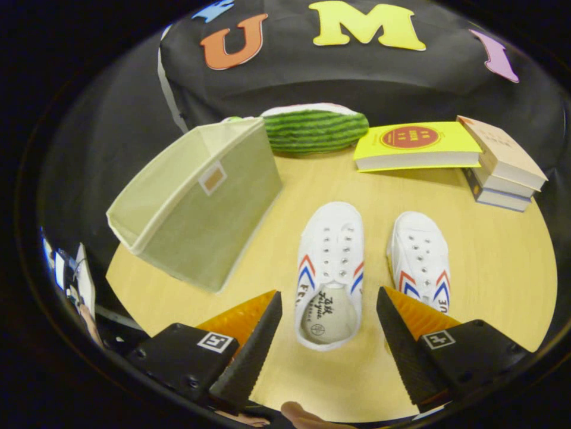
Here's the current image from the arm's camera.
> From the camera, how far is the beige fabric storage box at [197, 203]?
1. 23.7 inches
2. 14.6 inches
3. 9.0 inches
3
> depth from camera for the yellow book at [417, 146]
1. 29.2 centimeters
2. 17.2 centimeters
1
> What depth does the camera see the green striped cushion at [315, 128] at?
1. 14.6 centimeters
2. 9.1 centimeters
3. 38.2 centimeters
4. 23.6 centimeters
3
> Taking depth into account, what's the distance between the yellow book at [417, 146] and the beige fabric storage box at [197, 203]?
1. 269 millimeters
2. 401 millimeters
2
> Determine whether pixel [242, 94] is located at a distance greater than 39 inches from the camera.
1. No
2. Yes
1
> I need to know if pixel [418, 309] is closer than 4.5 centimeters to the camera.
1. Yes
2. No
2
